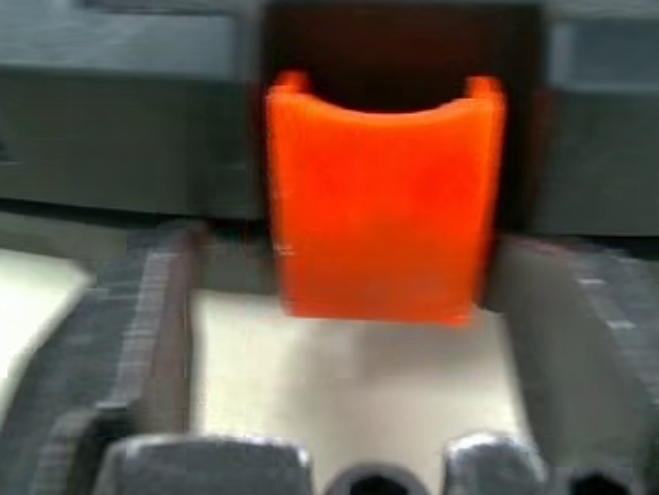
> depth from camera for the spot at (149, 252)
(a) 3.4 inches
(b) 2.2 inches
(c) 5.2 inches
(a)
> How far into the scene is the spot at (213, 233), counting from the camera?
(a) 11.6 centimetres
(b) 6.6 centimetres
(a)
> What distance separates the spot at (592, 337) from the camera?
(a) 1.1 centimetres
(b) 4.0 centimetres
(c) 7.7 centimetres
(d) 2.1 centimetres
(c)
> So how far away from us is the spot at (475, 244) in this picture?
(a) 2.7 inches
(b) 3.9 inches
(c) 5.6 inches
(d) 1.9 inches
(b)
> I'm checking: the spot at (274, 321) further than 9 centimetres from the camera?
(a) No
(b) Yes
(b)
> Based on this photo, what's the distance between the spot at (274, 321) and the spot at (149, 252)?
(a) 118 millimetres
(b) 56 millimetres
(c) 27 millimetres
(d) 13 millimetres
(b)
